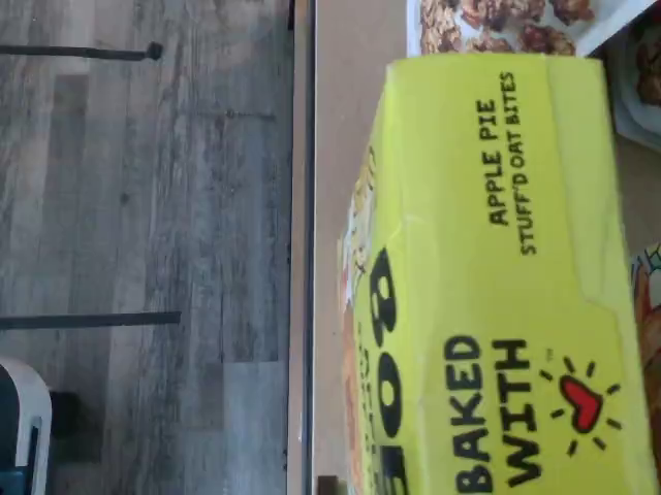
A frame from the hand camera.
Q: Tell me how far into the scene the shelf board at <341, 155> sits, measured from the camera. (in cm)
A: approximately 29.6cm
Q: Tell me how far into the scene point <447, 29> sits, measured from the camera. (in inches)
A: approximately 10.2in
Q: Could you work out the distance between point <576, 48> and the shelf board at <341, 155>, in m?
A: approximately 0.116m
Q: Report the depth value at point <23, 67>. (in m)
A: approximately 1.074m
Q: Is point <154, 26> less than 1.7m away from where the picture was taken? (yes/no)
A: yes
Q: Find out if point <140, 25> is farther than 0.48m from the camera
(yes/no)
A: yes
